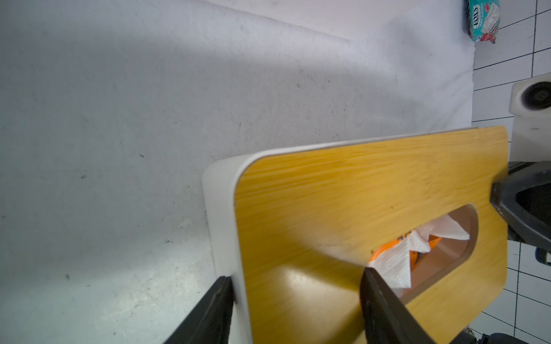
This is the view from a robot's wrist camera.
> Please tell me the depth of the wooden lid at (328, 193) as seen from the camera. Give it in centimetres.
Depth: 7.6 centimetres.
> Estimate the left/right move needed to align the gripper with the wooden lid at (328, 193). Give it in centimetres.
Approximately 1.7 centimetres right.
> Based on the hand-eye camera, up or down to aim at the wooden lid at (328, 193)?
Needs to go up.
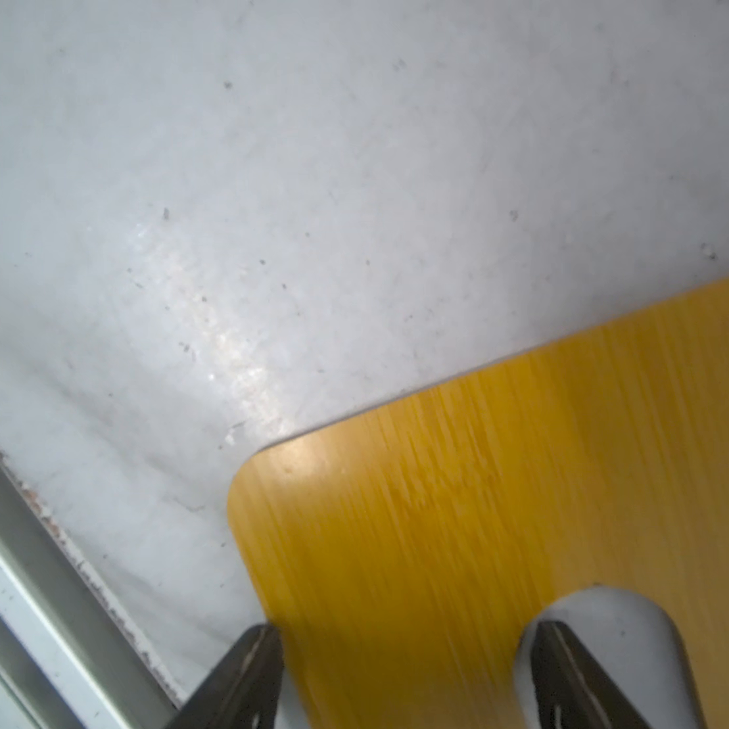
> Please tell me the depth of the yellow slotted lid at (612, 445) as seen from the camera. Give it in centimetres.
Depth: 8.9 centimetres.
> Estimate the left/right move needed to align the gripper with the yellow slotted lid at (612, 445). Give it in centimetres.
Approximately 4.1 centimetres right.
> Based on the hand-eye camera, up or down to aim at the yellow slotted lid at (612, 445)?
Needs to go up.
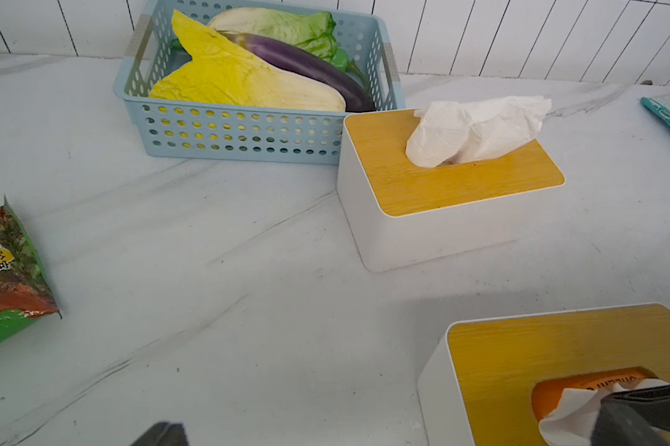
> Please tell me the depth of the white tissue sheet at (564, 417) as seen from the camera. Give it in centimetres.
Depth: 27.3 centimetres.
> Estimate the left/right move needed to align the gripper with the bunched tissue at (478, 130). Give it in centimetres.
Approximately 10.1 centimetres right.
